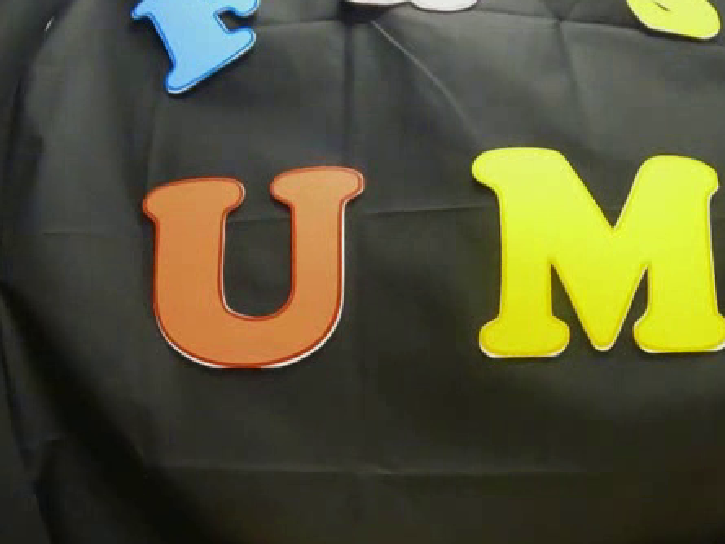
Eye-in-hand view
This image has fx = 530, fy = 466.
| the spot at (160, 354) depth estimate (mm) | 638 |
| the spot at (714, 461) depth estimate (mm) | 538 |
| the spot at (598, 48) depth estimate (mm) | 657 |
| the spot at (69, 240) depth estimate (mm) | 661 |
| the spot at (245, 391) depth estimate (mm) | 619 |
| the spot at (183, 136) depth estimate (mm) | 701 |
